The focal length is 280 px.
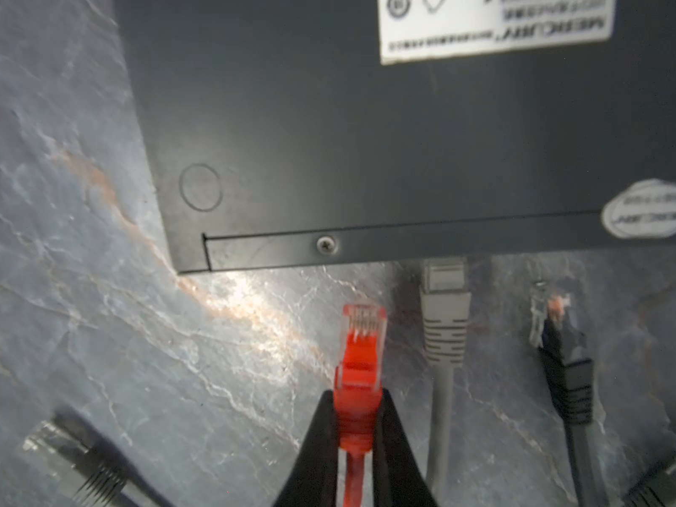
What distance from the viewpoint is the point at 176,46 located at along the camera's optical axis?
0.212 ft

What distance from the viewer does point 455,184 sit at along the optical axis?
65 millimetres

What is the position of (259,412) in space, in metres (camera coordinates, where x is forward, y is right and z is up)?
(0.120, -0.032, -0.061)

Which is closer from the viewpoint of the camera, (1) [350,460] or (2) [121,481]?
(1) [350,460]

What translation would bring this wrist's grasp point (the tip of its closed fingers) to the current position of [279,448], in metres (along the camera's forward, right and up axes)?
(0.028, -0.028, -0.029)

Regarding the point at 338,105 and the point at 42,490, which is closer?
the point at 338,105

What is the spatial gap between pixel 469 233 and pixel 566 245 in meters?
0.023

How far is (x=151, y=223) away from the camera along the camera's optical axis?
10.4cm

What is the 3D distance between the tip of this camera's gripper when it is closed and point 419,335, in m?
0.034

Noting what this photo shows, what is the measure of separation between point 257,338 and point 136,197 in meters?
0.063

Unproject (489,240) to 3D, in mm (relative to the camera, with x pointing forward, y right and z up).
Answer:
(67, 37, 3)

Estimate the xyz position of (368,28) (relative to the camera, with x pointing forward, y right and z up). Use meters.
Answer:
(0.059, 0.007, 0.045)

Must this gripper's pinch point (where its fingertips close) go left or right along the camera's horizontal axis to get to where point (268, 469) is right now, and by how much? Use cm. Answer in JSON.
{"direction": "left", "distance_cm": 3.3}

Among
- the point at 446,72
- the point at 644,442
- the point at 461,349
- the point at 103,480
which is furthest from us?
the point at 103,480

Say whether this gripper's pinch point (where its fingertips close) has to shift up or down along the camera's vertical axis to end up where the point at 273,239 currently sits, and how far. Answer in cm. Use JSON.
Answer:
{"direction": "up", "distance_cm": 5.1}

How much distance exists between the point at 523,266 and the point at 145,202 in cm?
13.0

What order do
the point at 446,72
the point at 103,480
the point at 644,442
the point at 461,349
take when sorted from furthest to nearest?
1. the point at 103,480
2. the point at 644,442
3. the point at 461,349
4. the point at 446,72

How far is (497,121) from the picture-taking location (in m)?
0.060

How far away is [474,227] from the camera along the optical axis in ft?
0.220

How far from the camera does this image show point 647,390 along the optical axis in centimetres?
9.8

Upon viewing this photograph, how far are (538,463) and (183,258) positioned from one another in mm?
146

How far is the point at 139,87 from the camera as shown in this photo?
2.67 inches

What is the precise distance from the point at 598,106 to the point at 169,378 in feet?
0.520

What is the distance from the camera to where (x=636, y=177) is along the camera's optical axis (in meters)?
0.059

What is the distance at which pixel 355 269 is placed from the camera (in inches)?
3.89

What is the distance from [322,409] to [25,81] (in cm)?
13.5

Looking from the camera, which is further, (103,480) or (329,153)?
(103,480)
